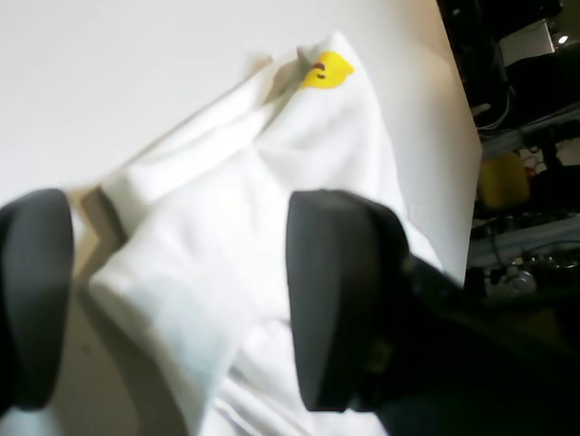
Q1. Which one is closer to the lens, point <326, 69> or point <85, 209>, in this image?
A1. Point <85, 209>.

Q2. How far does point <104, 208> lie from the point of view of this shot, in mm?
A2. 157 millimeters.

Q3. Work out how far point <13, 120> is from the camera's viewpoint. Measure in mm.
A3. 134 millimeters.

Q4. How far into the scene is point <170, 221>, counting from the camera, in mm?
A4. 147 millimeters.

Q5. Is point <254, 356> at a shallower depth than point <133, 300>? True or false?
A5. False.

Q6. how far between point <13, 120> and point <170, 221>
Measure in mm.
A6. 51 millimeters.

